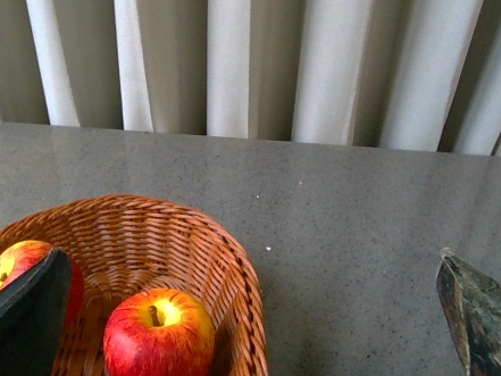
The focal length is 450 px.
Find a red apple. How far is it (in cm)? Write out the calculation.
Pixel: (159, 332)
Opposite edges: (103, 347), (213, 347)
Span in the image = 213 - 103 = 110 px
Actual span ≈ 7.0 cm
Distance from the camera = focal length × actual span / span in the image = 450 × 7.0 / 110 = 28.6 cm
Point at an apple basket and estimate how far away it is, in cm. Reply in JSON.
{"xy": [132, 243], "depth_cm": 43.1}
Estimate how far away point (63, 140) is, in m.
0.687
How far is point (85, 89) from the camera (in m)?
0.691
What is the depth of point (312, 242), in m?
0.489
